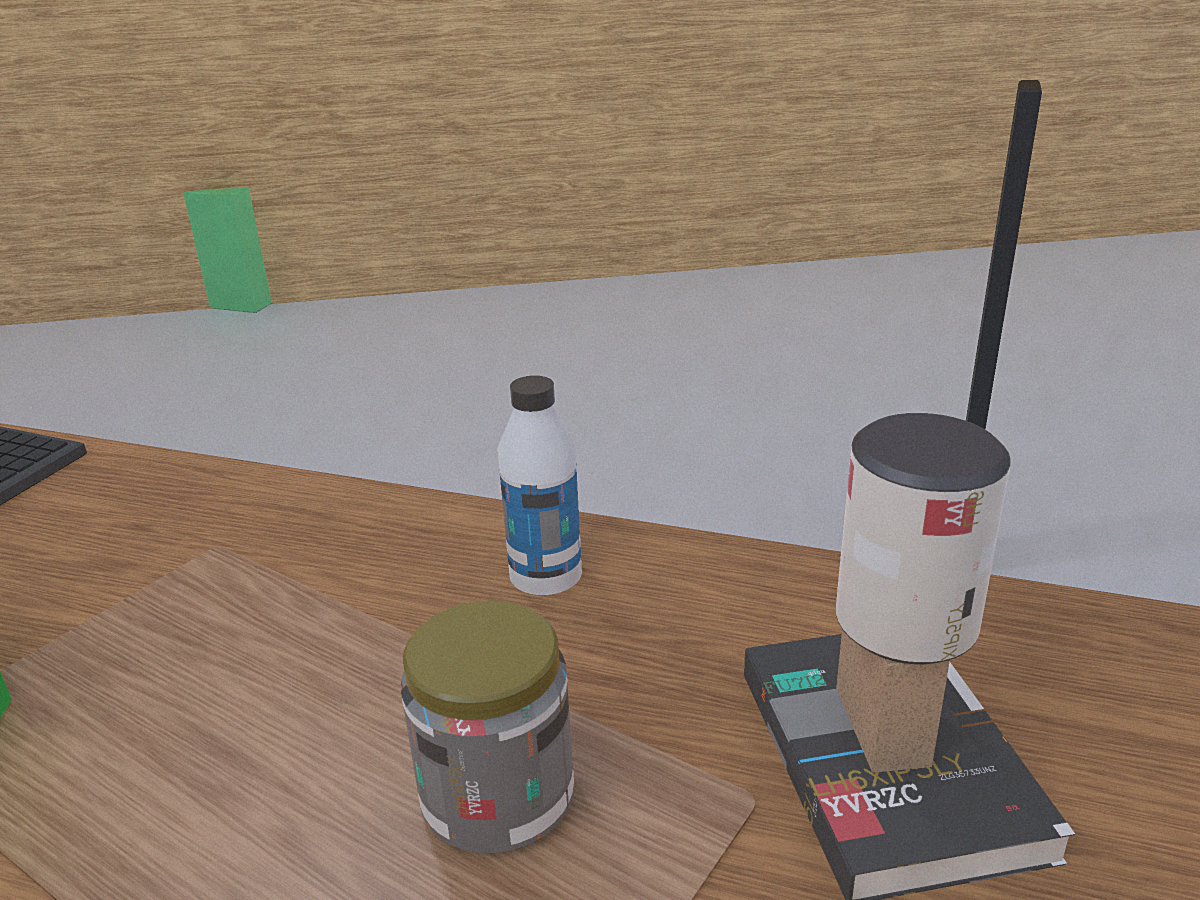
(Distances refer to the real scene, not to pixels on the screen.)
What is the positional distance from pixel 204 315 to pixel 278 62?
31.72 inches

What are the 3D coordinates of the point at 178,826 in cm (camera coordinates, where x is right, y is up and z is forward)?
(-23.4, -20.9, 56.7)

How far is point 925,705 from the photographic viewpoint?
53.5cm

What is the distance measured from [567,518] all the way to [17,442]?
57.0 cm

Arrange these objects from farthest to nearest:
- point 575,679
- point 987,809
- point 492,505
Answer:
1. point 492,505
2. point 575,679
3. point 987,809

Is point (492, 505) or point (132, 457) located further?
point (132, 457)

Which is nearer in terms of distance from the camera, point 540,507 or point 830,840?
point 830,840

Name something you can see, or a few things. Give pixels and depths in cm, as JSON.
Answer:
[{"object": "book", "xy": [907, 809], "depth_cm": 53.4}, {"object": "can", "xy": [920, 535], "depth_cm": 47.8}]

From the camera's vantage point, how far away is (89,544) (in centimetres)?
82.5

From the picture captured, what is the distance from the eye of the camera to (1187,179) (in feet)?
11.479

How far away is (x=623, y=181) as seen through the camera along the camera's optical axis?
10.611 ft

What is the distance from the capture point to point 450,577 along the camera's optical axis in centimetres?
76.8

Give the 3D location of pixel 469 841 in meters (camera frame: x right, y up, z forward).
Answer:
(-0.068, -0.205, 0.534)

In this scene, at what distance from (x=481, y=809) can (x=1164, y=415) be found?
2349mm

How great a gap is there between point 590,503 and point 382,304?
1397 mm

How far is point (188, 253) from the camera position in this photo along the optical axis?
10.351ft

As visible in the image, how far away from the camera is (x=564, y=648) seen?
69.2 centimetres

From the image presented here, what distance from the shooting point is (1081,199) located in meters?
3.480
